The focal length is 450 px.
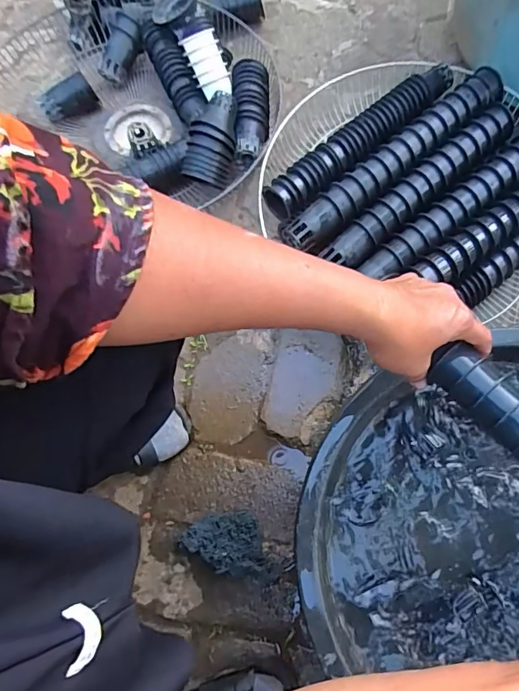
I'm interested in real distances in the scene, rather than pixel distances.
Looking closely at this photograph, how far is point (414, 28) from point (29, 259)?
82.6 cm

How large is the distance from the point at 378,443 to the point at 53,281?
34.0 cm

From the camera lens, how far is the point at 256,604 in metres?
0.539

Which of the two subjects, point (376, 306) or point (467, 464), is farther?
point (467, 464)

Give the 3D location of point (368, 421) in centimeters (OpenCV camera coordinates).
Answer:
(11.9, 8.3, 44.8)

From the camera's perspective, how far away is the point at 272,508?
57.5 cm

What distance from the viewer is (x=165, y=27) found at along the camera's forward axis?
765mm

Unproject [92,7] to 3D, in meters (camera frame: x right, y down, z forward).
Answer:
(-0.233, -0.504, 0.813)

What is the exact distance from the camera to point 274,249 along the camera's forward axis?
266 mm

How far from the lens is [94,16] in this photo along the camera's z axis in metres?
0.832

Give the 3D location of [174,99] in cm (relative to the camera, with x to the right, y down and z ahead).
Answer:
(-11.0, -36.2, 76.8)

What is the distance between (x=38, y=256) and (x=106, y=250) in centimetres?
2.5

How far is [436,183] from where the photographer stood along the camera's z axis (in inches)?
22.83

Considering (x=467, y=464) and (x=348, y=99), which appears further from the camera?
(x=348, y=99)

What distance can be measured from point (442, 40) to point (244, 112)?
38.0cm

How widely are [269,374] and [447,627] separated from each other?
373 mm

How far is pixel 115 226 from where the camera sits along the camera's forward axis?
0.726 feet

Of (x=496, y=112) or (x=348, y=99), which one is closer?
(x=496, y=112)

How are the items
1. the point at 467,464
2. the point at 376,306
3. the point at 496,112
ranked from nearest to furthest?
1. the point at 376,306
2. the point at 467,464
3. the point at 496,112

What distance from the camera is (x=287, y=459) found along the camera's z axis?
59.4 centimetres

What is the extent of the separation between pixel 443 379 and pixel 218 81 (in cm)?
57.7

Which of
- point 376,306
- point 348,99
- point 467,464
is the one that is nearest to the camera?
point 376,306

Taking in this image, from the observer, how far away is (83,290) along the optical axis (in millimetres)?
221
